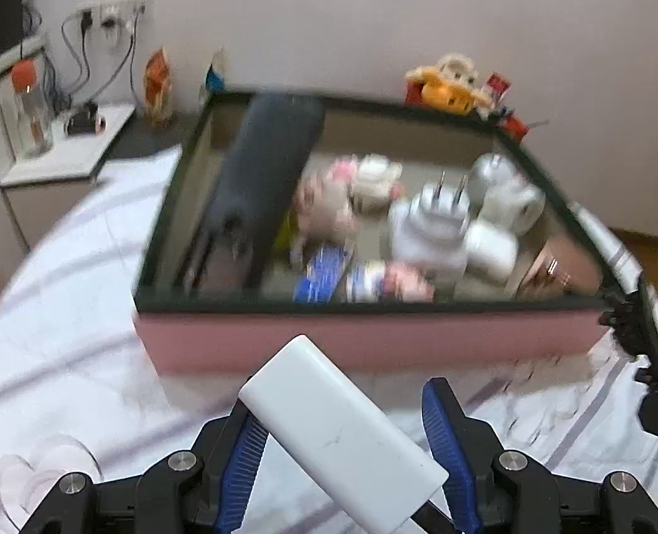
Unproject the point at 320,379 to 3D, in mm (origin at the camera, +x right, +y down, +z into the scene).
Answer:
(-2, 26, 86)

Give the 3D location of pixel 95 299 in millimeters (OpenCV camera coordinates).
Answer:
(-141, 17, 202)

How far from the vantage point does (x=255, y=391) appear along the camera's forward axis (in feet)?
0.290

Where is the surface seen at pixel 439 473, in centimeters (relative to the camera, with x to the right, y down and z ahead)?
(2.4, 4.6, 7.5)

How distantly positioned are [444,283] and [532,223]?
113 millimetres

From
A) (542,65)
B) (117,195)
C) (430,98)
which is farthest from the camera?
(542,65)

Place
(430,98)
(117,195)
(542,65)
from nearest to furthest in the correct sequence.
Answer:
1. (117,195)
2. (430,98)
3. (542,65)

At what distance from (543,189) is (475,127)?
104mm

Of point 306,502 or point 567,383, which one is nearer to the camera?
point 306,502

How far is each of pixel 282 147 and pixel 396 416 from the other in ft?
0.506

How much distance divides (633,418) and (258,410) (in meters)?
0.254

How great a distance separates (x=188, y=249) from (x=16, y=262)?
1.013 m

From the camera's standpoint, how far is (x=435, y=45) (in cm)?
100.6

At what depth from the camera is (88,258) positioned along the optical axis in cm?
22.2

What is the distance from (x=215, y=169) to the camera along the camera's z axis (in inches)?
12.05

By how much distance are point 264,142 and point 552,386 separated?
224 millimetres

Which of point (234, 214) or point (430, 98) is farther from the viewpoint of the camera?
point (430, 98)

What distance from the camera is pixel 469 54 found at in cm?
102.8

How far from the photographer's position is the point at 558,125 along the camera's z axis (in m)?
1.223

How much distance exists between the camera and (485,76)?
3.550ft

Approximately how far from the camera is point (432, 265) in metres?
0.226

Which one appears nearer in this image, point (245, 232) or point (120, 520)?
point (120, 520)

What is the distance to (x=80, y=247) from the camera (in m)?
0.229
